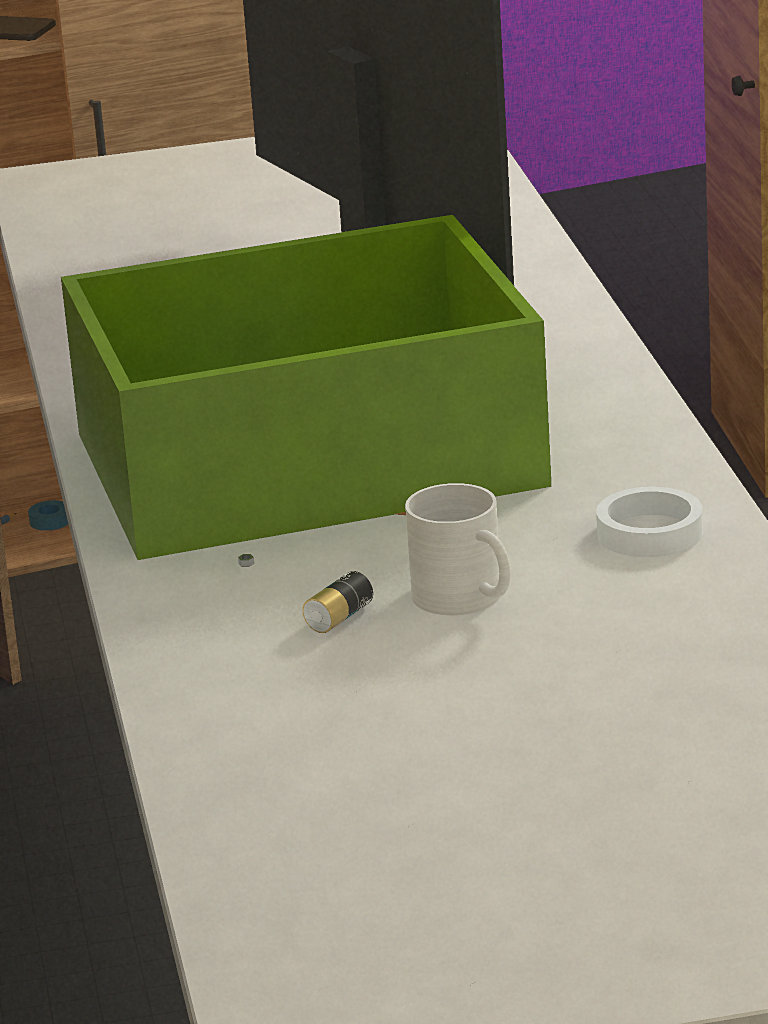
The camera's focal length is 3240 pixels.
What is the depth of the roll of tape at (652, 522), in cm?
293.1
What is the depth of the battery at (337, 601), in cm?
301.8
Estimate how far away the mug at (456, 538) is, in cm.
296.8
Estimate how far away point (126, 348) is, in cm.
320.0
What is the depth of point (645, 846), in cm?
247.7
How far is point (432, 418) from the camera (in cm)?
299.7
